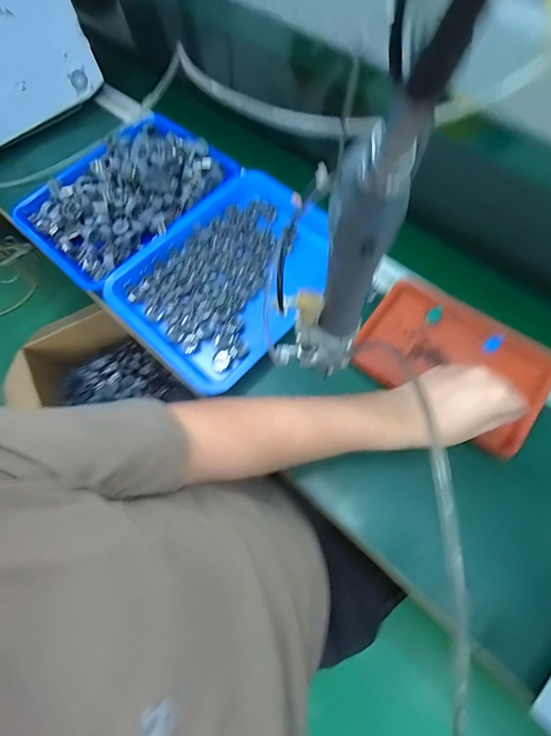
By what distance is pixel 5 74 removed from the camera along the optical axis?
0.664 meters

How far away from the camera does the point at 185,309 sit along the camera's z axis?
0.535 metres

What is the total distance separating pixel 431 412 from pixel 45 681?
32.0 cm

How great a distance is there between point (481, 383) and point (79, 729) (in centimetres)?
36.2

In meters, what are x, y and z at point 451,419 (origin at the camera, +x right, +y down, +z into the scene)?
(0.163, 0.048, 0.333)

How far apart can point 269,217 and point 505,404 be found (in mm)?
447

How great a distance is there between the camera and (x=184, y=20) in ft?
3.636

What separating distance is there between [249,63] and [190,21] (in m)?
0.335

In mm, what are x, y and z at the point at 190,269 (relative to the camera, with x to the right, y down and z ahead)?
(-134, -155, 561)

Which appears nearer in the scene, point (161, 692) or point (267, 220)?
point (161, 692)

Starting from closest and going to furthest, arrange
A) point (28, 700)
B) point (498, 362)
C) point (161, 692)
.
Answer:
1. point (28, 700)
2. point (161, 692)
3. point (498, 362)

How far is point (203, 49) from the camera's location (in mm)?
1234

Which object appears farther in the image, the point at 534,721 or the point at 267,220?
the point at 267,220

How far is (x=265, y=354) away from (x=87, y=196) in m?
0.415

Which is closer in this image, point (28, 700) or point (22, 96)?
point (28, 700)

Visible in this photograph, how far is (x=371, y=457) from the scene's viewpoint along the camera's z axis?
0.440m

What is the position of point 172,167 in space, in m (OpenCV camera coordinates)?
(-0.168, -0.325, 0.581)

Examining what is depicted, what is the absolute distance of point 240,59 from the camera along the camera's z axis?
4.484 ft

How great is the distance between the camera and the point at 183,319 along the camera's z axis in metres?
0.528

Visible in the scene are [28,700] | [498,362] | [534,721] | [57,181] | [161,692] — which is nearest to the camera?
[28,700]

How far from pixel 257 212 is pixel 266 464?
424 millimetres

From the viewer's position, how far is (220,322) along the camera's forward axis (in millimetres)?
522

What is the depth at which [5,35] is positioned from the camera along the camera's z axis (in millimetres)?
606
